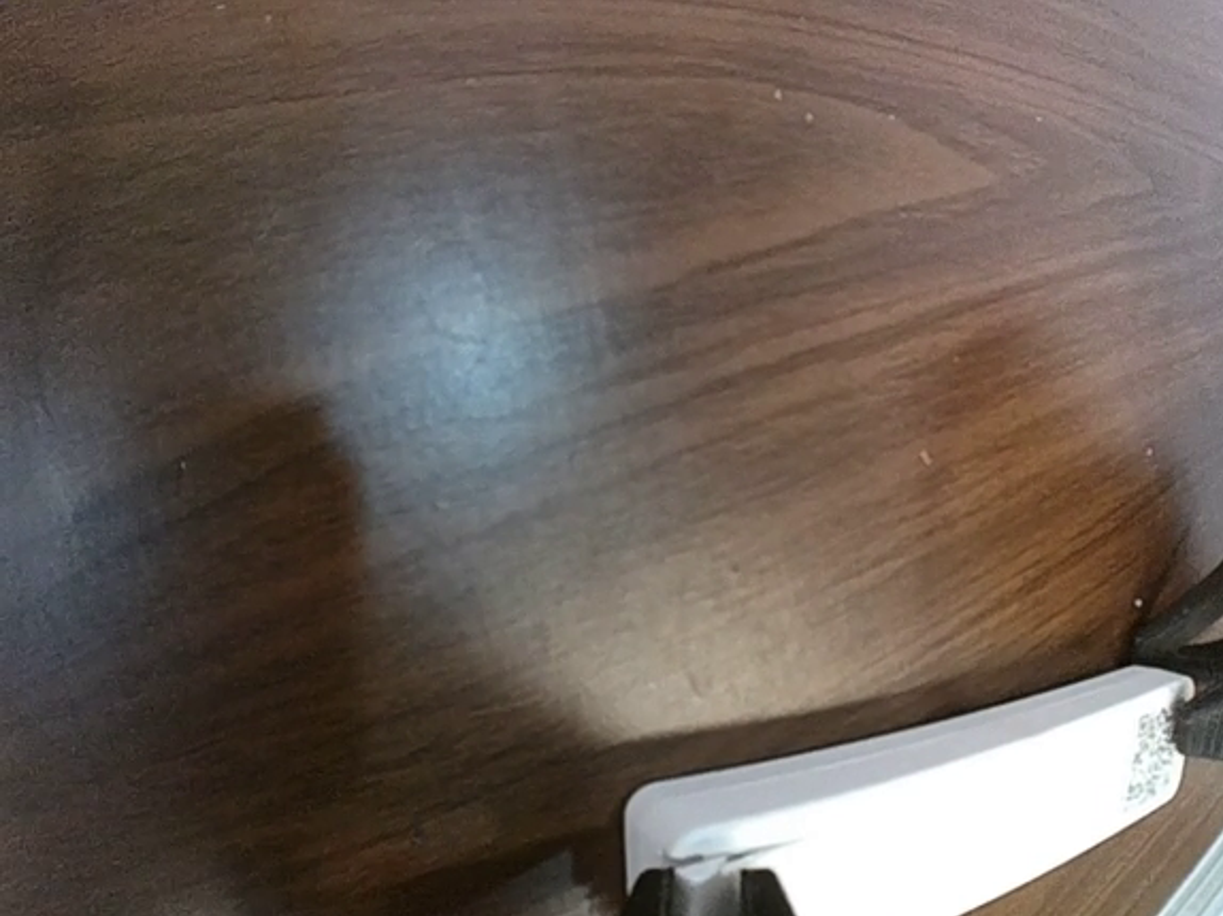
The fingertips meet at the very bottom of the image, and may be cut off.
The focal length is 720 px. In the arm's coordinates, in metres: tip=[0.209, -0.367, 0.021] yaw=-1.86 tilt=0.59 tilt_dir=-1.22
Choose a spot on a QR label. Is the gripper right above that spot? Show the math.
QR label: at (1158, 757)
Going straight down, the gripper lands at: (707, 900)
Offset right in the picture ~ 0.122 m
Offset up in the picture ~ -0.007 m, ignoring height (the point only appears above the landing spot because of the viewpoint)
Picture right, in the arm's axes = (cos(yaw), sin(yaw)) = (cos(-1.86), sin(-1.86)) = (-0.285, -0.958)
Picture up, in the arm's axes = (-sin(yaw), cos(yaw)) = (0.958, -0.285)
Move = offset right * picture right + offset up * picture up = 0.122 * (-0.285, -0.958) + (-0.007) * (0.958, -0.285) = (-0.041, -0.115) m
Target = tip + move = (0.209, -0.367) + (-0.041, -0.115) = (0.168, -0.482) m
Length of the move = sqrt((-0.041)**2 + (-0.115)**2) = 0.122 m
Lined up (within 0.02 m)? 0.122 >= 0.02, so no
